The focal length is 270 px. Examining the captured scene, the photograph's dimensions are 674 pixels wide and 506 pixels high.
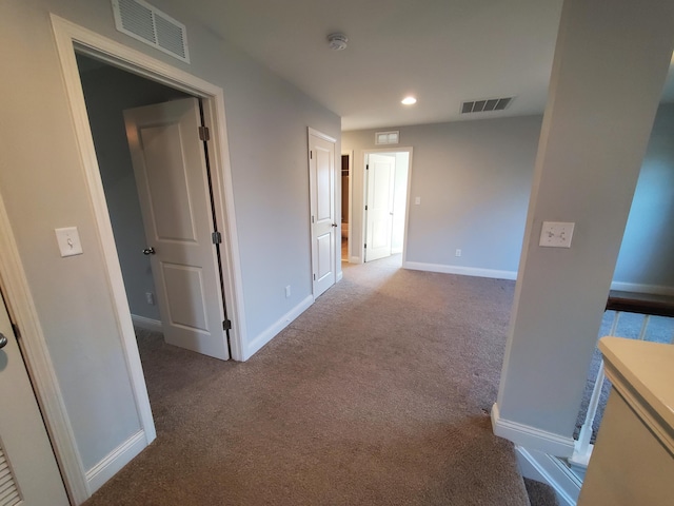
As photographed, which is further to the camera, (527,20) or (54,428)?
(527,20)

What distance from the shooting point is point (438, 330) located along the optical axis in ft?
8.91

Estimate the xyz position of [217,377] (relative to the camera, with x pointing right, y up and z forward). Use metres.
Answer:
(-0.91, -0.95, 2.03)

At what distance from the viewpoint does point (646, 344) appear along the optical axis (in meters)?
0.66

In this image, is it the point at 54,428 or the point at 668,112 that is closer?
the point at 54,428

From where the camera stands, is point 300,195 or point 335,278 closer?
point 300,195

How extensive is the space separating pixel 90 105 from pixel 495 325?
14.0 ft

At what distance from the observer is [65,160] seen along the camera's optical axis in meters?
1.07

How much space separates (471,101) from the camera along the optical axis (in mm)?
3016

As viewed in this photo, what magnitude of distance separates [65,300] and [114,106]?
184 cm

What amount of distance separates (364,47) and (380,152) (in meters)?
2.67

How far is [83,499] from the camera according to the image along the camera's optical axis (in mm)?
1231

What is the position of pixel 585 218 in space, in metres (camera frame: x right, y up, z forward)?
(1.12, 0.15, 1.20)

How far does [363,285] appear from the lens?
3.97 meters

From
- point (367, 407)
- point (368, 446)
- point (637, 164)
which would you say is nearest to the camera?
point (637, 164)

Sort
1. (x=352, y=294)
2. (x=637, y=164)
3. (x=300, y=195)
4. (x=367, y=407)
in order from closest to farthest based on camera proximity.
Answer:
(x=637, y=164)
(x=367, y=407)
(x=300, y=195)
(x=352, y=294)

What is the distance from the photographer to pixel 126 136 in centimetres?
213

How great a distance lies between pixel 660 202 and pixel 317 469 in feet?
16.4

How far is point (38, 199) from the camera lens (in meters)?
1.01

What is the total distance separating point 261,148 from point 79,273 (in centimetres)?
149

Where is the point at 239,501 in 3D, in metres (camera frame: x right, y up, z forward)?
(-0.45, -1.14, 1.23)

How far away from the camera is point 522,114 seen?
3566 millimetres

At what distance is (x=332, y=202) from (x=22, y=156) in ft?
9.38
